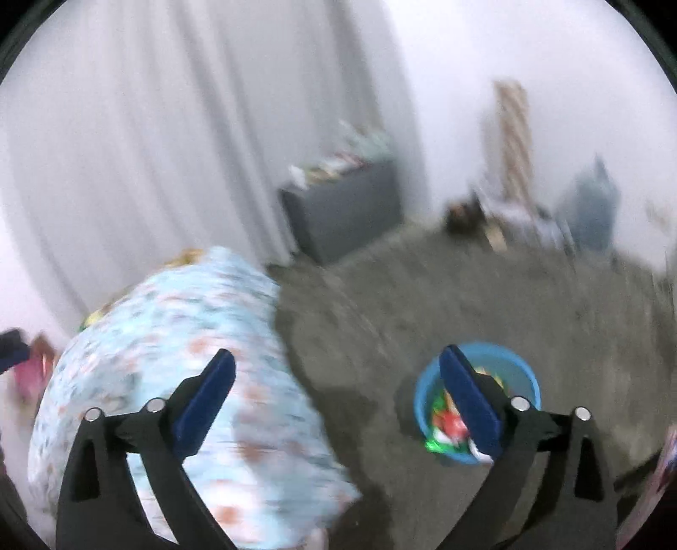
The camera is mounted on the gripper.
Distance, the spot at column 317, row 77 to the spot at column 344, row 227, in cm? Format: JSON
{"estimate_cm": 88.3}

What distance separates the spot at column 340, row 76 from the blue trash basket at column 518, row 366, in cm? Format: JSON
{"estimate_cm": 157.6}

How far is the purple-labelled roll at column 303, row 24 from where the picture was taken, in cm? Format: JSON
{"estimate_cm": null}

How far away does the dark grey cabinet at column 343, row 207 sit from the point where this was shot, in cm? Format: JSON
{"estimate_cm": 120.9}

